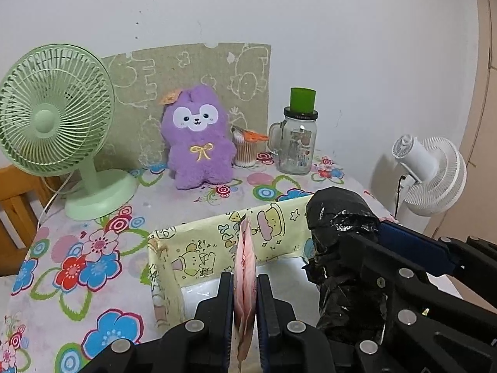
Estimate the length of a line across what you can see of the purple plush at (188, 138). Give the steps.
Real span ~ 12.3 cm
Edges: (167, 143), (227, 130)
Apparent span = sqrt((227 - 167)**2 + (143 - 130)**2) = 61 px
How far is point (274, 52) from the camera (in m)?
0.464
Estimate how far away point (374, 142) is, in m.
0.695
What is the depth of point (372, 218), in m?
0.131
